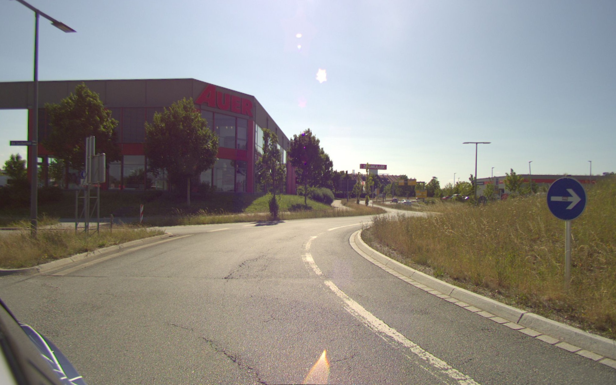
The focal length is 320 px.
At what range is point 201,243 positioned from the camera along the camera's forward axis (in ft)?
33.5

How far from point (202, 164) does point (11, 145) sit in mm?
14138

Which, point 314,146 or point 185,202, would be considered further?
point 314,146

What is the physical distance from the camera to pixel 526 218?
857cm

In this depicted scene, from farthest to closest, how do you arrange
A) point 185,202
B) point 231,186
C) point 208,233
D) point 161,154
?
point 231,186 > point 185,202 > point 161,154 > point 208,233

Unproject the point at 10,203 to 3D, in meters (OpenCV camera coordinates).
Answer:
(-22.40, 0.94, 24.49)

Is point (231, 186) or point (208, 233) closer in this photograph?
point (208, 233)

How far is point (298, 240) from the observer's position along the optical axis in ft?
34.7

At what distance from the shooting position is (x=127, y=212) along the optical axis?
909 inches

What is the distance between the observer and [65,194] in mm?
27914

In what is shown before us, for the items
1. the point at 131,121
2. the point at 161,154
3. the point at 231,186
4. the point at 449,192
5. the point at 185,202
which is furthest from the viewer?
the point at 449,192

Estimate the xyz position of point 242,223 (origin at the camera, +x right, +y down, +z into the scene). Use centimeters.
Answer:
(-364, 188, 1919)

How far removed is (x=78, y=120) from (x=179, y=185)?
8568 millimetres

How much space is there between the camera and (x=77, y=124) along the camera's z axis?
22965 millimetres

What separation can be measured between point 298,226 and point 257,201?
47.6ft

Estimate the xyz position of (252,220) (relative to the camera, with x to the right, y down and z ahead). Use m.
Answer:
(-3.16, 1.76, 19.82)

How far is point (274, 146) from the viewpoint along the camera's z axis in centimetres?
2191

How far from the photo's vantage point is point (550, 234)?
719 centimetres

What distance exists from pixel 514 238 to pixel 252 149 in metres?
31.2

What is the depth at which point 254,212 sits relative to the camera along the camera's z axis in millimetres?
26652

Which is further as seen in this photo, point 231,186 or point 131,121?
point 231,186

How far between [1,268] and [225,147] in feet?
101

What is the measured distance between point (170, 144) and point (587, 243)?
897 inches
